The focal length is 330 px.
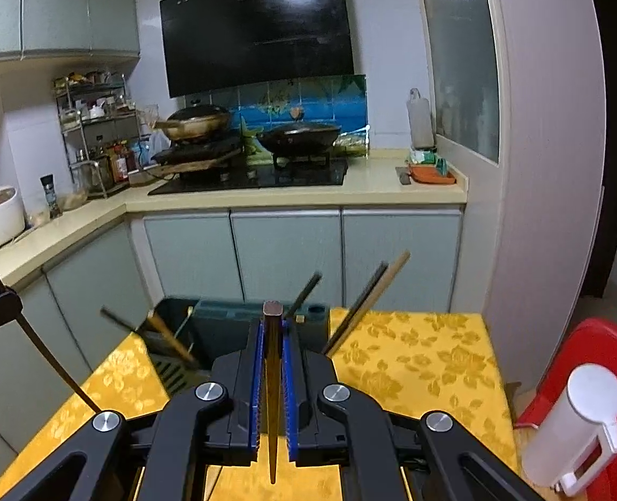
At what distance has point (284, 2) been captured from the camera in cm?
107.0

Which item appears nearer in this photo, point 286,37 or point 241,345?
point 241,345

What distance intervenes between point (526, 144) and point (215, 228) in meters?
0.950

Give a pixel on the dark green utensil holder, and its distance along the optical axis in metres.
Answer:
(221, 331), 0.352 metres

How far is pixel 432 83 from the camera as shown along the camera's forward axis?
4.064 ft

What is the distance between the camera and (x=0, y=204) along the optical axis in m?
0.745

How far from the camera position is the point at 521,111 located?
0.543m

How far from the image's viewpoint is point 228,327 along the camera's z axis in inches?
13.69

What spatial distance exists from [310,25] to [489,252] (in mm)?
1071

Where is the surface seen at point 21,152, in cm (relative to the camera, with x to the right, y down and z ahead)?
(-112.8, -40.0, 89.5)

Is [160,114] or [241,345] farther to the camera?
[160,114]

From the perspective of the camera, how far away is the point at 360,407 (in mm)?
71

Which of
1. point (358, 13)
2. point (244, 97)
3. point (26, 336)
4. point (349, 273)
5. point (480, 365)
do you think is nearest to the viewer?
point (480, 365)

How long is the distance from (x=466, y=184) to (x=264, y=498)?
36.11 inches

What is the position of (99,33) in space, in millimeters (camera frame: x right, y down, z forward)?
(-916, -999, 1028)

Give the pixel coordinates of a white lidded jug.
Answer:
(581, 426)

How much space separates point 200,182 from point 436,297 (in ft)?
3.148

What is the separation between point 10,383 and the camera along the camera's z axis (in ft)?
1.844

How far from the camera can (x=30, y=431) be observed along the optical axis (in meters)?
0.589
